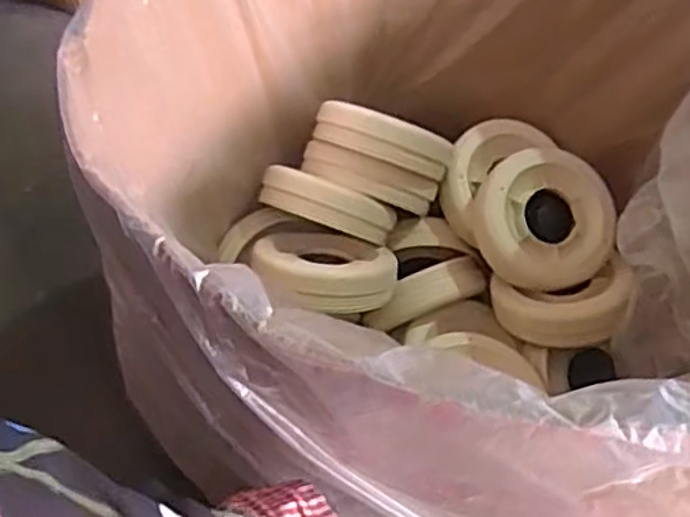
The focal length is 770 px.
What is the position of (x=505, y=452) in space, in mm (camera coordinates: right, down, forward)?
(68, 82, 327)

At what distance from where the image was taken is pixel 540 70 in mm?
862

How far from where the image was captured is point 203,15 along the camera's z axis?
0.686 meters

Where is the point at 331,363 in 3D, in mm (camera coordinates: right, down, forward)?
(-6, 46, 333)

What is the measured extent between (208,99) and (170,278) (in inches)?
16.10

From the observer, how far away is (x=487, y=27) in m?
0.850

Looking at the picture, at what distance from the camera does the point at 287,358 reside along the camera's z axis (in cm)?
34.3

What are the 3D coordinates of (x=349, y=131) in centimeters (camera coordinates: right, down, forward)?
(0.4, -13.7, 83.4)

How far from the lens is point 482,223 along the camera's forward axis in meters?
0.881

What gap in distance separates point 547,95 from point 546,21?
0.317ft

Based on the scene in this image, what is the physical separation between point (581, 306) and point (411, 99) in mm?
309

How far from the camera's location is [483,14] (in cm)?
84.2

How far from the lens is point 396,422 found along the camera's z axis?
345 mm

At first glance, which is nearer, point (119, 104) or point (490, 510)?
point (490, 510)

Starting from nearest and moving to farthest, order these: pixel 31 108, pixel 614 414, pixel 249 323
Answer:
pixel 614 414, pixel 249 323, pixel 31 108

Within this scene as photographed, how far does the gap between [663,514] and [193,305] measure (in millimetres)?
228

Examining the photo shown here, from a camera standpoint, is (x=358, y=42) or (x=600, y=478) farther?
(x=358, y=42)

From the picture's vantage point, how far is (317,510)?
1.305 feet

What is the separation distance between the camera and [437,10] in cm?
85.1

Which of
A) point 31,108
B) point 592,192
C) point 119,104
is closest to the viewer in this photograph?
point 119,104

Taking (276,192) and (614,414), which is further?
(276,192)

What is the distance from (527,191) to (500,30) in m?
0.177

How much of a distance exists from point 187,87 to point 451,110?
1.188 ft
